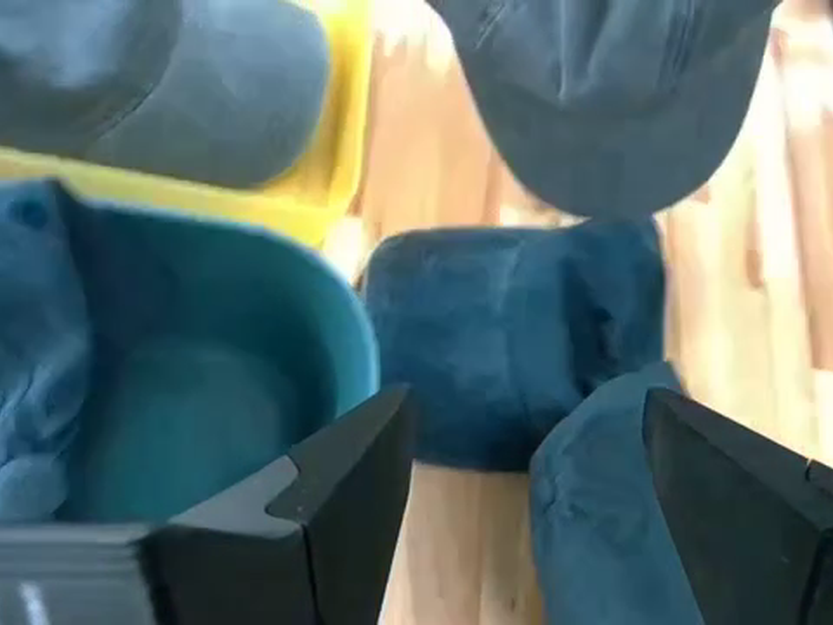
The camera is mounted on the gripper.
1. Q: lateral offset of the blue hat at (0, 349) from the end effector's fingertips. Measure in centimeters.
For the blue hat at (0, 349): 14.2 centimeters left.
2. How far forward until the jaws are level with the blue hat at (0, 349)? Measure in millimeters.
I'd say 41 millimeters.
